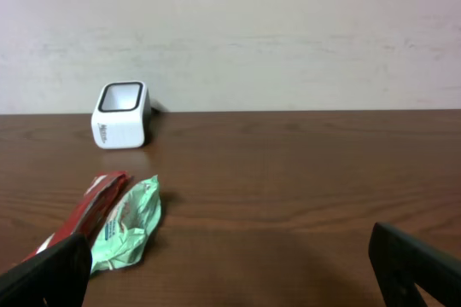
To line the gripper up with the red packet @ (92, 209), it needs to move 15.2 centimetres to the left.
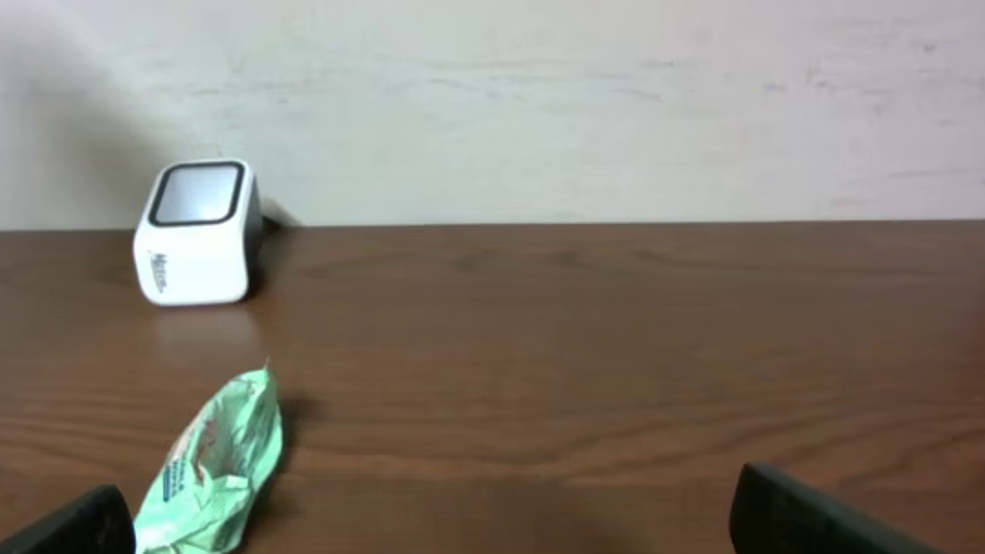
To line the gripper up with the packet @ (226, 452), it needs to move 9.5 centimetres to the left.
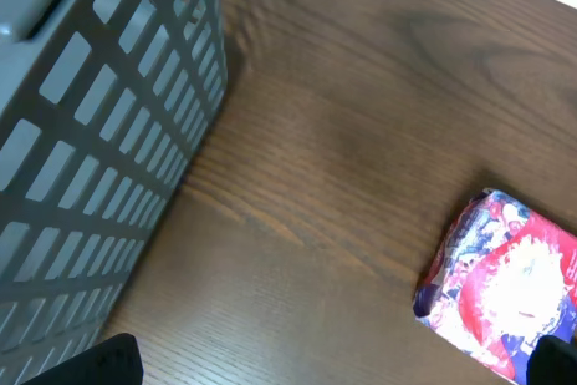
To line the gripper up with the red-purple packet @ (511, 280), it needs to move 14.3 centimetres to the right.
